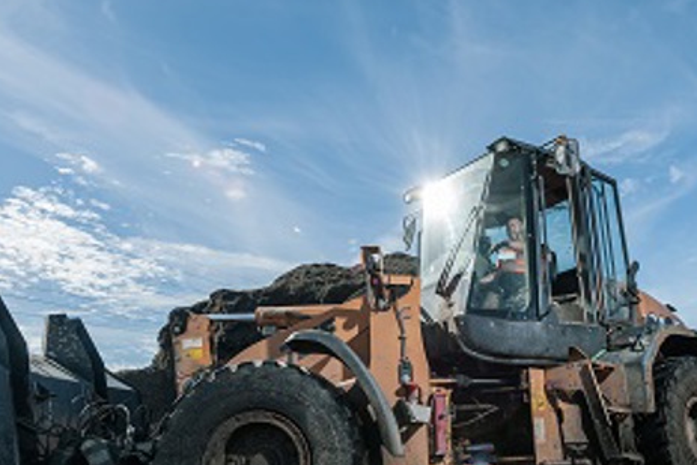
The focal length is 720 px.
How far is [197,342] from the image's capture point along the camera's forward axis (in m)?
5.78

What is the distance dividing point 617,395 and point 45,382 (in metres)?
4.43

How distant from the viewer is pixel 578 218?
6352 millimetres

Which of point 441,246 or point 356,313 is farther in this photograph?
point 441,246

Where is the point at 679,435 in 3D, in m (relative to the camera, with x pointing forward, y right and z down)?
(5.72, 2.87, 1.75)

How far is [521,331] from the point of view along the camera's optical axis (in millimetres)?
5594

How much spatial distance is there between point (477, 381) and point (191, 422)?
217cm

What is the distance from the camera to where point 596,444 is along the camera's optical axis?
17.7 feet

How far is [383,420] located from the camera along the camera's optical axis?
453 cm

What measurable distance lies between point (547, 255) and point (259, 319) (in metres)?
2.43

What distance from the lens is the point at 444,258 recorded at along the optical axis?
19.7 feet

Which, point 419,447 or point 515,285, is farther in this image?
point 515,285

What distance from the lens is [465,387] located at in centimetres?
566

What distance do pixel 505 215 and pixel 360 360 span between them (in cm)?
188

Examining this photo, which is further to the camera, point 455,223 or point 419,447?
point 455,223

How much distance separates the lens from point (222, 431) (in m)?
4.64

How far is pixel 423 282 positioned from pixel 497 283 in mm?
806

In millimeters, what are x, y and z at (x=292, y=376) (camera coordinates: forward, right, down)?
(4649, -347, 945)

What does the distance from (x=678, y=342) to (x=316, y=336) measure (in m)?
3.68

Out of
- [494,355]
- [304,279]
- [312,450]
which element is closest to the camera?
[312,450]

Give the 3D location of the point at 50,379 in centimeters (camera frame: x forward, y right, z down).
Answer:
(565, -221, 114)

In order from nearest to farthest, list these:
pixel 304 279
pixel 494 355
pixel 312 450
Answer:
1. pixel 312 450
2. pixel 494 355
3. pixel 304 279

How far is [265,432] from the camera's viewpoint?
4722 mm
